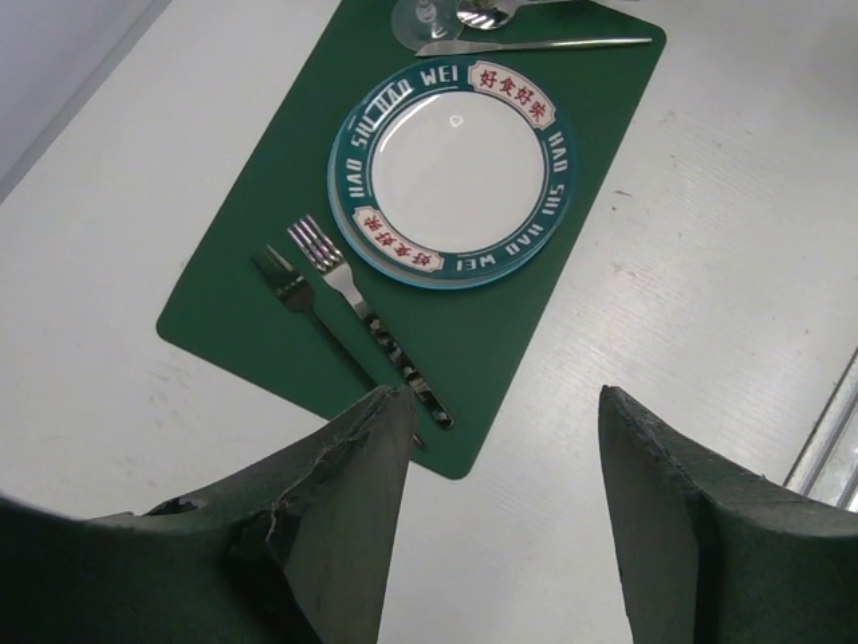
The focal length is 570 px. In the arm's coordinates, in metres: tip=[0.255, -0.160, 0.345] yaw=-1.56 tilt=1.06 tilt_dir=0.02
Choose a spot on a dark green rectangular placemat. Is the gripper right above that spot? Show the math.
Dark green rectangular placemat: pixel (233, 315)
Spot straight below the gripper: (507, 455)
Gap right in the picture ≈ -0.236 m
Gap up in the picture ≈ 0.120 m
Picture right, in the arm's axes = (cos(yaw), sin(yaw)) = (cos(-1.56), sin(-1.56)) = (0.011, -1.000)
Picture up, in the arm's axes = (-sin(yaw), cos(yaw)) = (1.000, 0.011)
Move = gap right · picture right + gap up · picture up = -0.236 · (0.011, -1.000) + 0.120 · (1.000, 0.011) = (0.117, 0.237) m
Target = tip + move = (0.255, -0.160) + (0.117, 0.237) = (0.372, 0.077) m
Distance to move = √(0.117² + 0.237²) = 0.264 m
Lined up (within 0.02 m)? 0.264 ≥ 0.02, so no
